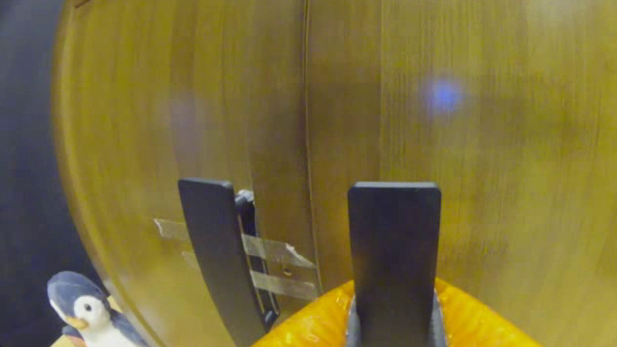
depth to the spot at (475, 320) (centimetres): 9.0
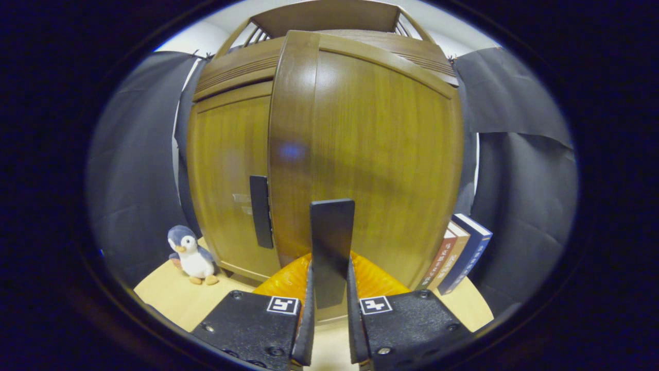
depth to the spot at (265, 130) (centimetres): 24.0
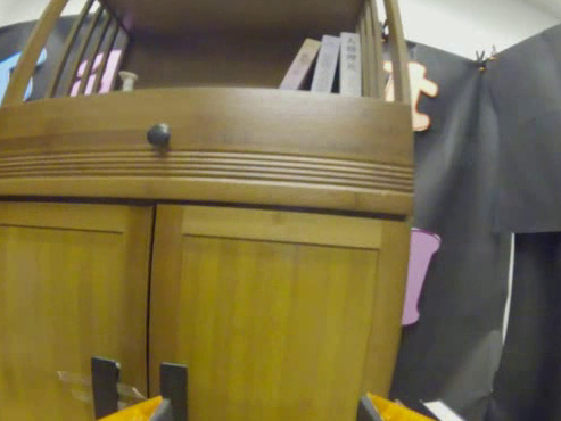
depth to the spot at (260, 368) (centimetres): 35.5
